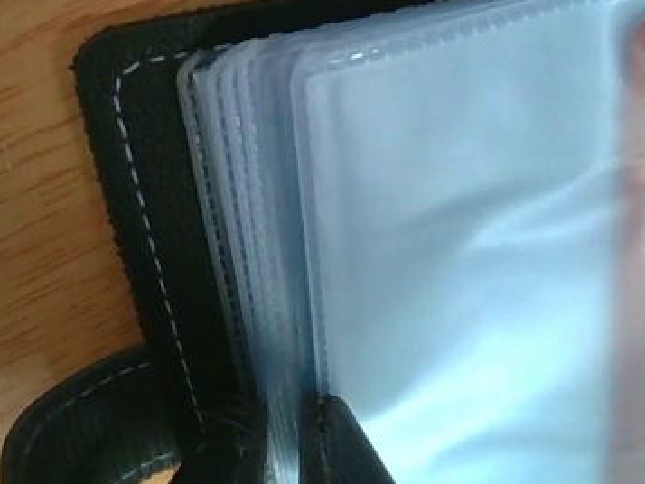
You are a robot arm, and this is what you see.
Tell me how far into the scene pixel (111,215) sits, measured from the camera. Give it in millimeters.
79 millimeters
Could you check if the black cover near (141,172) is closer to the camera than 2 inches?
no
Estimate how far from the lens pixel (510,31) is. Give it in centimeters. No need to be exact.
8 centimeters
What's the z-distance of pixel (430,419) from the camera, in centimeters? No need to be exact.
10 centimeters
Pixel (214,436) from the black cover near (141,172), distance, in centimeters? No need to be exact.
3 centimeters
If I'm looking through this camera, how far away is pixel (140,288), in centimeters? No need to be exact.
8 centimeters
